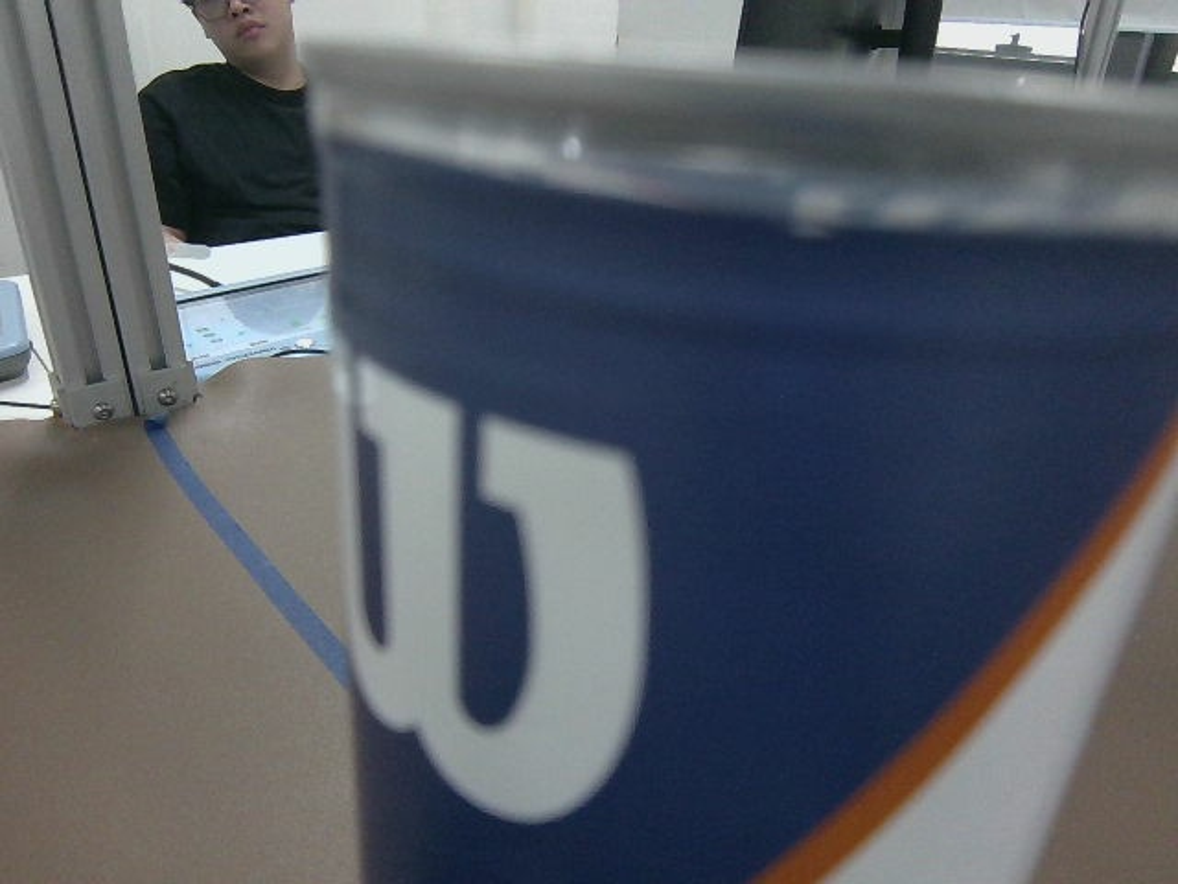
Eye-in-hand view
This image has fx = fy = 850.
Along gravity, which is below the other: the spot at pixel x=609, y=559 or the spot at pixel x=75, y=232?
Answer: It's the spot at pixel x=75, y=232.
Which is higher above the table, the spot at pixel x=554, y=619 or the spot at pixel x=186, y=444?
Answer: It's the spot at pixel x=554, y=619.
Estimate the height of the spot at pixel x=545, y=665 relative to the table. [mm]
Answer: It's 117 mm up.
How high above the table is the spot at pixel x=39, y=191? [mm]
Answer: Its height is 125 mm.
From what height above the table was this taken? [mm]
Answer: It's 224 mm up.
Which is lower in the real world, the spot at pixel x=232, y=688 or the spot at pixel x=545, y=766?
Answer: It's the spot at pixel x=232, y=688.
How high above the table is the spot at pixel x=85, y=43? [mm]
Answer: It's 189 mm up.
